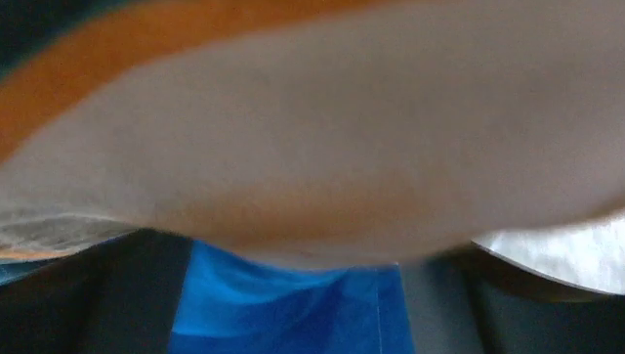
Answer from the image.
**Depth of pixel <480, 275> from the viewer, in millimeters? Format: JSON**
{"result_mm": 84}

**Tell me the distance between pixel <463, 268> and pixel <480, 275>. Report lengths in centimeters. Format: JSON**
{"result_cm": 0.6}

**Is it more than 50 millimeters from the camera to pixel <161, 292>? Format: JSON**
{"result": true}

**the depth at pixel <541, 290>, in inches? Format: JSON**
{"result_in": 2.8}

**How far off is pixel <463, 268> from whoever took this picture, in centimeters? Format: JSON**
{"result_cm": 9.0}

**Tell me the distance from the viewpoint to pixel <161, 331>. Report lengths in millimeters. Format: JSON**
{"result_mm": 124}

